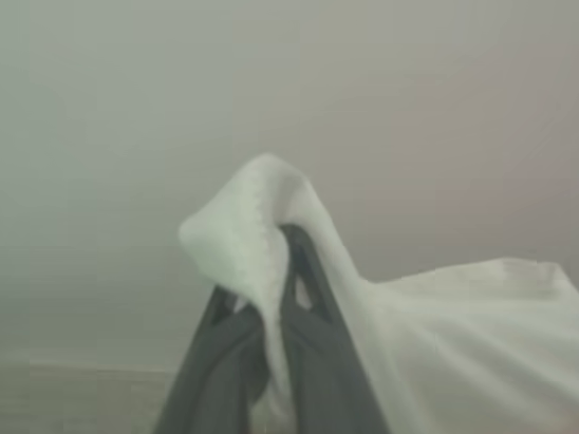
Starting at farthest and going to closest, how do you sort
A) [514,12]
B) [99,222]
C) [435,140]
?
[99,222], [435,140], [514,12]

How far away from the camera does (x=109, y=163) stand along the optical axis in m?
0.32

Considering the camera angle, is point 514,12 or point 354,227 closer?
point 514,12

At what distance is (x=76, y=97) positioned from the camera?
298 mm

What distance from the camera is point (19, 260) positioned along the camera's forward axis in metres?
0.36

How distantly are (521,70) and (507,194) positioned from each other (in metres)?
0.08

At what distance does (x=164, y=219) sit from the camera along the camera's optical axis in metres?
0.34

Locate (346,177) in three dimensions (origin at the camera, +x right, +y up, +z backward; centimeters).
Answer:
(3.4, 2.4, -31.5)

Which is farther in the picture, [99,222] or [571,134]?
[99,222]

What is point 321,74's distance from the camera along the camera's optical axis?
11.08 inches

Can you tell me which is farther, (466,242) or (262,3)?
(466,242)

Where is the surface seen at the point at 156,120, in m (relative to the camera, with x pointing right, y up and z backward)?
(-0.077, 0.057, -0.302)

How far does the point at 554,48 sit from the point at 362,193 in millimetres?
131

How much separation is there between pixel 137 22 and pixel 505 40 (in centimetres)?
19.4

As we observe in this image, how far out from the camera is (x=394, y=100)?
0.29 metres

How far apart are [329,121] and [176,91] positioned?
88mm

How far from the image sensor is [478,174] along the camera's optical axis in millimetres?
308

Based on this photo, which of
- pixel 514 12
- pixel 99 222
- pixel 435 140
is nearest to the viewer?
pixel 514 12

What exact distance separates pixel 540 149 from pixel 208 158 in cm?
19.5

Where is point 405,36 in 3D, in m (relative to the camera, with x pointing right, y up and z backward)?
(0.060, 0.095, -0.268)

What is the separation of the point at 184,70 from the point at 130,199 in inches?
3.72

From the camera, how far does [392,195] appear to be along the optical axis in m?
0.32

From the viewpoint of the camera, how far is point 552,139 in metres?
0.29
